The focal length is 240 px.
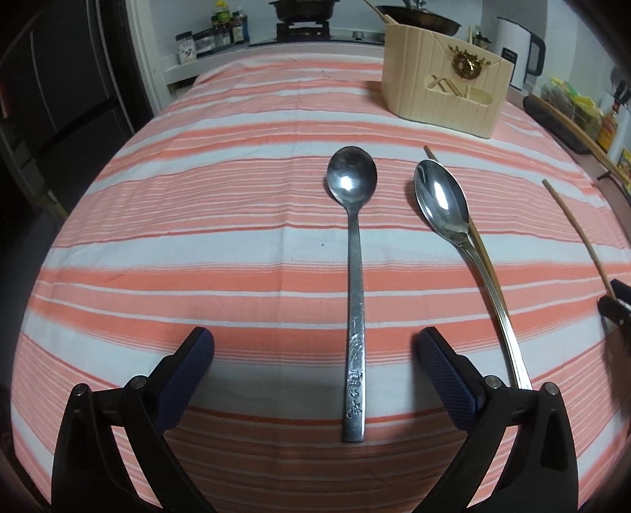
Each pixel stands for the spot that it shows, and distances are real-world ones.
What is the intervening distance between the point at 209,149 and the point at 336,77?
1.015 feet

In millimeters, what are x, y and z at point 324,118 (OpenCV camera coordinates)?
(13, -159, 239)

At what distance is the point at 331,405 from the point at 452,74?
0.328 meters

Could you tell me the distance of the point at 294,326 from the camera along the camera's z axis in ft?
0.373

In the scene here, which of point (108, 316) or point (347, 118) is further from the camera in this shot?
point (347, 118)

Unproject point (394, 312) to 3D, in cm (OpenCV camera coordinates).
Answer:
(4.1, 2.6, 11.6)

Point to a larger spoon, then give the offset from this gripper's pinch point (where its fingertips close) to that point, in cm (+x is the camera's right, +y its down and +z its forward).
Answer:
(465, 245), offset (10.0, -4.5, 0.6)

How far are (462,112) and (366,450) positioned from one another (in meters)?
0.343

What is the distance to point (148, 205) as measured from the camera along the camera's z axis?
17.0 cm

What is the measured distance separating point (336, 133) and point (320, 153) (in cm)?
4.2

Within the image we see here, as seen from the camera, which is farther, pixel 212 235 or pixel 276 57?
pixel 276 57

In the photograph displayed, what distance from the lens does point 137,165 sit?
212 mm

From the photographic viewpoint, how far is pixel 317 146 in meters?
0.203

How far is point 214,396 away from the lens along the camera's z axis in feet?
0.307

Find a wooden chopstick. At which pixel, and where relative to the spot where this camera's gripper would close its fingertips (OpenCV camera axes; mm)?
(483, 257), offset (112, -37, 1)

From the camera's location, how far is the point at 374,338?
0.109 metres

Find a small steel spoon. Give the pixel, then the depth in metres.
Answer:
[355,284], 0.125 metres

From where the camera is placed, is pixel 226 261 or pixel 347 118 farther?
pixel 347 118

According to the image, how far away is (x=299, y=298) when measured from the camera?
0.122m

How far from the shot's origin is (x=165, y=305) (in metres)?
0.120
